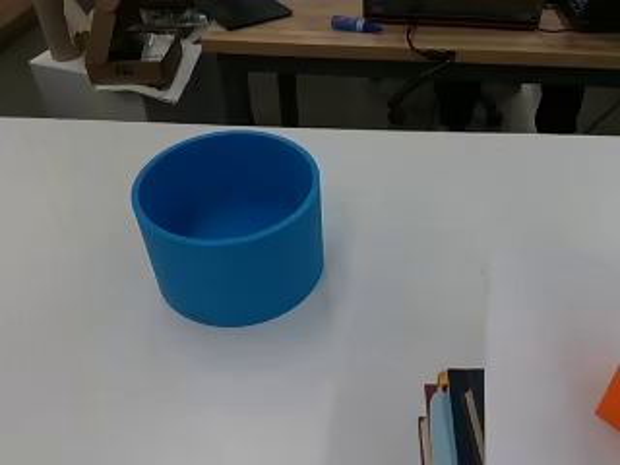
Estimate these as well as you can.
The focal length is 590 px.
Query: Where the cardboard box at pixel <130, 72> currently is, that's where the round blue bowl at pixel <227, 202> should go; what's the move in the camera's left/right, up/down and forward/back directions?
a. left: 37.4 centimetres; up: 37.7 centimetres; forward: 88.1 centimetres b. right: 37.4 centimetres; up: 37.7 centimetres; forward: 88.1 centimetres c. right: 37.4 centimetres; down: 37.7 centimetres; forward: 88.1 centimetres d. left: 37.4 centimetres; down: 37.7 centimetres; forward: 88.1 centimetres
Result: a.
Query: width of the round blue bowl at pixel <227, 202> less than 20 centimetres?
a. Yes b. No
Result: a.
